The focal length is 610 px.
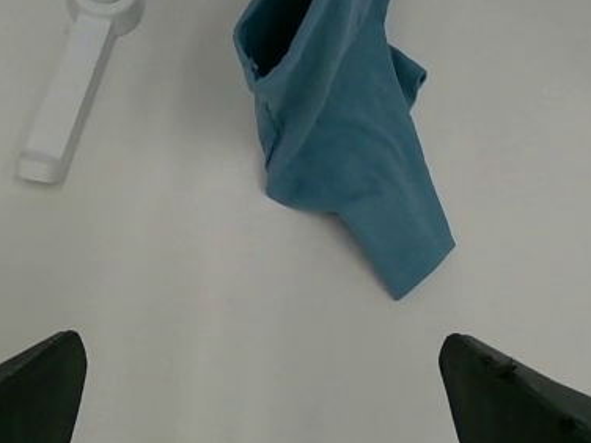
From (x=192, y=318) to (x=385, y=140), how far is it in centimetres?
21.1

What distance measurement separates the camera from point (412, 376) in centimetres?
44.2

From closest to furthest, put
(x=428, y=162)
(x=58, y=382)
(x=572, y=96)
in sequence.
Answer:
(x=58, y=382) → (x=428, y=162) → (x=572, y=96)

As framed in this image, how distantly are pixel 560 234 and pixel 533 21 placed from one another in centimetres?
23.1

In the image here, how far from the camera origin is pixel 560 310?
1.588 ft

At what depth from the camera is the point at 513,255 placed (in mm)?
499

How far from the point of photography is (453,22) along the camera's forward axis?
0.601 metres

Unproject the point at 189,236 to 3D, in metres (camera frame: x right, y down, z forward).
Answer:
(-0.080, 0.012, 0.462)

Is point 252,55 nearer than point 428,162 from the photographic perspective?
Yes

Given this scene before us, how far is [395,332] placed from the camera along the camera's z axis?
1.491 feet

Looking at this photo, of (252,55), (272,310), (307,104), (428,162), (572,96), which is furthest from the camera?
(572,96)

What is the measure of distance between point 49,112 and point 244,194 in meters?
0.161

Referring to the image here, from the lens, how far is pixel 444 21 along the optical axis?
0.600 m

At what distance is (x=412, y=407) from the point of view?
1.417ft

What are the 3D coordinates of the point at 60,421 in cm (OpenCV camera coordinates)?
(-5.0, 4.3, 12.6)

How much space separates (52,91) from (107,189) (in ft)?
0.290

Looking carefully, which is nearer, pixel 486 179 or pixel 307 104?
pixel 307 104

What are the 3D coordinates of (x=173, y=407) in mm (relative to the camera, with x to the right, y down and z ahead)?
(-83, 127, 406)

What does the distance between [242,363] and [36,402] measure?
0.320 meters

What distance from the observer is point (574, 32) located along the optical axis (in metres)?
0.621

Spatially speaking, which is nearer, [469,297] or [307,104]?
[307,104]

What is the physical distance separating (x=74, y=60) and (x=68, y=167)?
0.090m

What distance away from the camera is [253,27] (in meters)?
0.338
